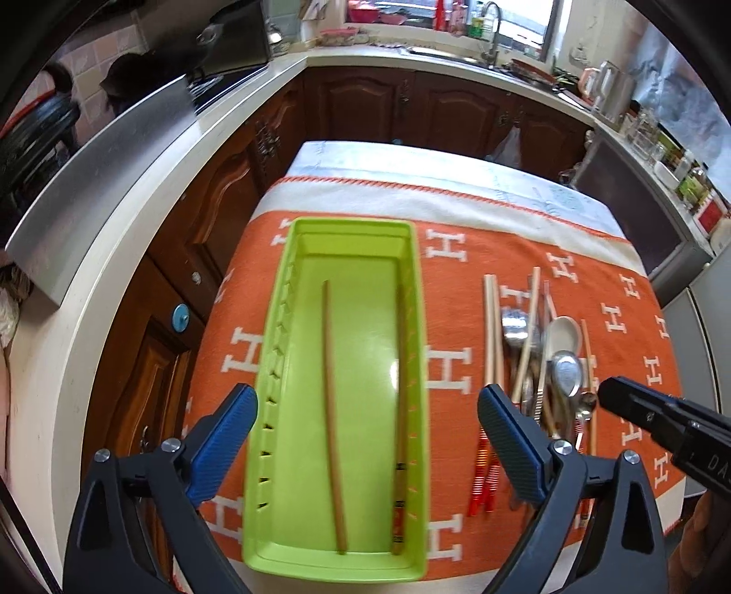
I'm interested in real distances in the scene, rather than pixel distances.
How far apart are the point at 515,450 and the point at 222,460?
0.096 metres

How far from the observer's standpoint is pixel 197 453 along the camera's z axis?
0.210 ft

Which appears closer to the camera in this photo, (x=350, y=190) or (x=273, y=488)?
(x=273, y=488)

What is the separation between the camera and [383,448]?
0.201 m

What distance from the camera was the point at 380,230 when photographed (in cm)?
26.8

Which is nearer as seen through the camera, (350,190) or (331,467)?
(331,467)

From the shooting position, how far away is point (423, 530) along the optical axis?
133 mm

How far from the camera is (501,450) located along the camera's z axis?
0.269 feet

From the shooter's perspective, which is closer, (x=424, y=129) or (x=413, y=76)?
(x=413, y=76)

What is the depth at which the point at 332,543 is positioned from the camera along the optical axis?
159mm

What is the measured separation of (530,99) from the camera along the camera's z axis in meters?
0.641

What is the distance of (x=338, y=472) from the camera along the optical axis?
18.9 centimetres

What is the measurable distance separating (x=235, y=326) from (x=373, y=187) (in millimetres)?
252

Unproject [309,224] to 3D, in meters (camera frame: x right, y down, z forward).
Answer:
(-0.054, -0.085, 0.264)

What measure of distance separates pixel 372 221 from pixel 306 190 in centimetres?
14.5

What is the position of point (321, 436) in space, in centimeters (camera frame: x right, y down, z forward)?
(-3.3, 9.9, 20.4)

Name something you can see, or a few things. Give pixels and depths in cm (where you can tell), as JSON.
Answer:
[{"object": "green tray", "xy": [338, 393], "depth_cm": 22.2}, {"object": "orange cloth", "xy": [631, 347]}]

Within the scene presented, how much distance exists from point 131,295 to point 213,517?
9.19 inches
